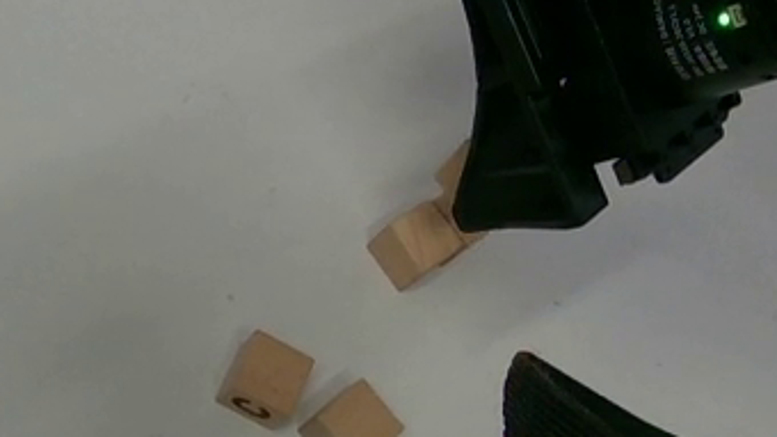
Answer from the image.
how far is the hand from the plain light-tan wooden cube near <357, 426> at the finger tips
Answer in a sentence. Distance from the claw tips to the plain light-tan wooden cube near <357, 426> is estimated at 26 centimetres.
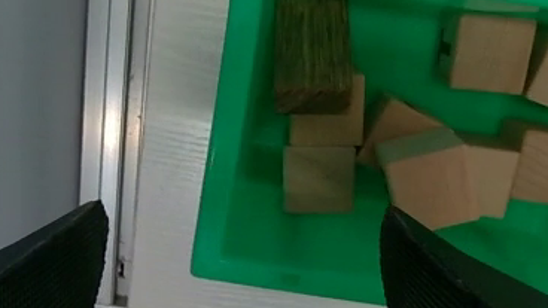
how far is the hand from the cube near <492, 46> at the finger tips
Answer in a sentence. Distance from the claw tips to the cube near <492, 46> is estimated at 13 centimetres.
